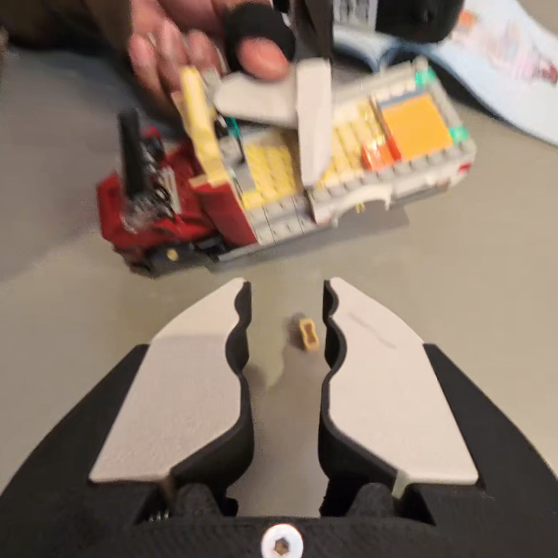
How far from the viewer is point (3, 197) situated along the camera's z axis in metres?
0.246

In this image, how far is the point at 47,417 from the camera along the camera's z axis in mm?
181

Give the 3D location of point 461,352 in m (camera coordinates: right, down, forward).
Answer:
(0.107, 0.044, 0.197)

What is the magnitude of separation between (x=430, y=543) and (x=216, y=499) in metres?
0.144

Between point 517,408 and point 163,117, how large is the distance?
12.14 inches

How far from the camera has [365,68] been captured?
0.309 meters

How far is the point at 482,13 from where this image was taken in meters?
0.298

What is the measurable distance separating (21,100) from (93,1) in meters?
0.101

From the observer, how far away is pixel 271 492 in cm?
16.5

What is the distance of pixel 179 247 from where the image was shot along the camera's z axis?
0.627ft

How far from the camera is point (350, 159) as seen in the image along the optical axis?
0.178 metres

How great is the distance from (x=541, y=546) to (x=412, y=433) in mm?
24

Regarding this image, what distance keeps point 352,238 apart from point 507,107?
17.4 centimetres

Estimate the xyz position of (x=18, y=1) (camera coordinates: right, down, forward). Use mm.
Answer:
(-188, -199, 278)

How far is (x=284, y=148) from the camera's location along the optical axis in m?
0.191

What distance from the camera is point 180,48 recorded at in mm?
213

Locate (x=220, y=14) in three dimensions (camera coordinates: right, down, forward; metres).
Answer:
(-0.031, -0.140, 0.201)
